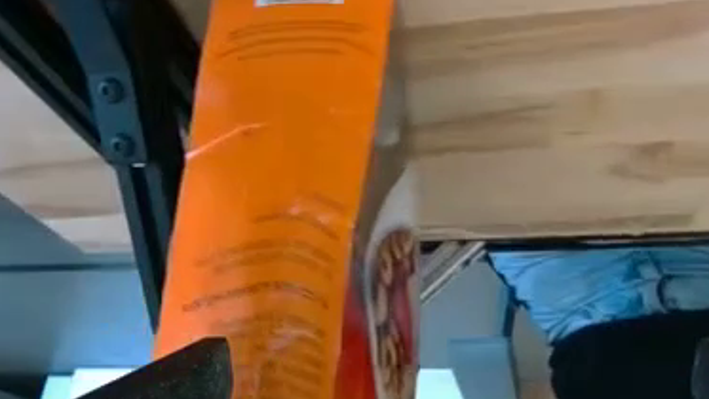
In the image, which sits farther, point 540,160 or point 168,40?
point 540,160

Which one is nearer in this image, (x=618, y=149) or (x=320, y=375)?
(x=320, y=375)

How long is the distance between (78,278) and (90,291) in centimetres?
12.7

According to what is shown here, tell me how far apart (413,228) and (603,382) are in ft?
1.828

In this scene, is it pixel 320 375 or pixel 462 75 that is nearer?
pixel 320 375

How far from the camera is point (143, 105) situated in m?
0.237

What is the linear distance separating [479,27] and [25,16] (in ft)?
0.589

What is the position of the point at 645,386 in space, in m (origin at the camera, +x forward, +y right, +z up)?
(0.649, 0.327, -0.210)

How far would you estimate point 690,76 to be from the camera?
10.32 inches

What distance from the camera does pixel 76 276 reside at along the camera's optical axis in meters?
2.583

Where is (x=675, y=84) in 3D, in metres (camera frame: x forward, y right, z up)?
(0.268, 0.144, 0.052)

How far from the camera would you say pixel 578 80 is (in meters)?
0.273

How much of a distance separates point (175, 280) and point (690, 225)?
32.8cm

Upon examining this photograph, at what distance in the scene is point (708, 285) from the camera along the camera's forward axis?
0.670 meters

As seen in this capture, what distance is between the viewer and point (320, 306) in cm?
14.9

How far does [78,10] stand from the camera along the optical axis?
0.724ft

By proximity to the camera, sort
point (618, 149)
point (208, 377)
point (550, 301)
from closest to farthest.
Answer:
point (208, 377) < point (618, 149) < point (550, 301)

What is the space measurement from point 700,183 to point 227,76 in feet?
0.876

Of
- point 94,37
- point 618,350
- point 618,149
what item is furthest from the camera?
point 618,350

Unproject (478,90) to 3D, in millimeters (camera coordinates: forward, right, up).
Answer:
(287, 58, 50)

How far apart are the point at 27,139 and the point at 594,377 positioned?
2.042 ft

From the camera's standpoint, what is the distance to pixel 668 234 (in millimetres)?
379

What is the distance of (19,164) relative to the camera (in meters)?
0.378
